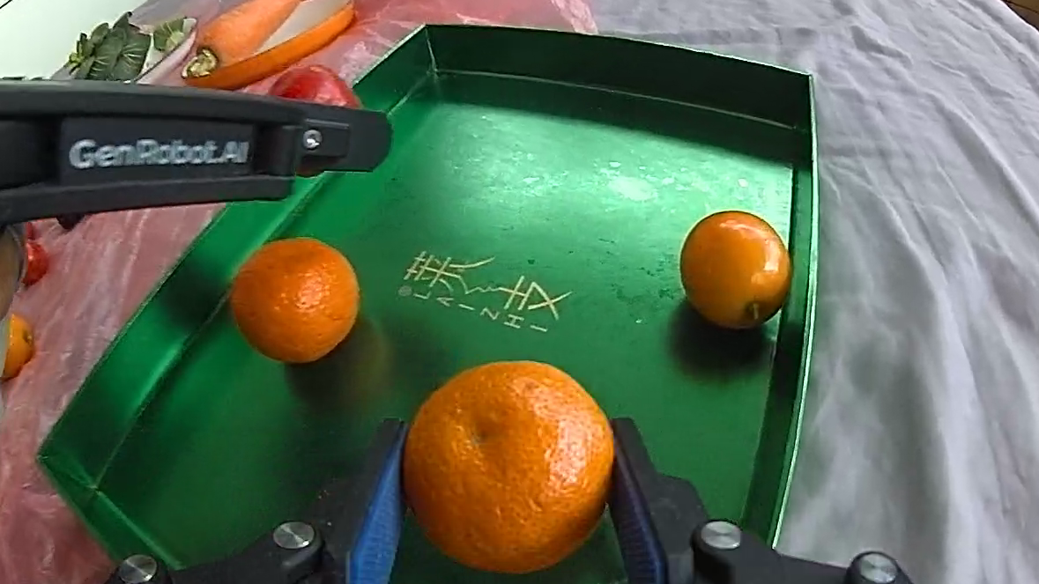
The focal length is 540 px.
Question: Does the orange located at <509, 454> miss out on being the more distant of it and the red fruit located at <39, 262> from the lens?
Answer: yes

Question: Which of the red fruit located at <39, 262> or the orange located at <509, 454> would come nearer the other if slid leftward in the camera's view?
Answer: the orange

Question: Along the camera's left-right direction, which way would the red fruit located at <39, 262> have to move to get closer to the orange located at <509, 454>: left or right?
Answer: right

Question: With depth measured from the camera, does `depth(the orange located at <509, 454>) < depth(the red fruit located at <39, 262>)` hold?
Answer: yes

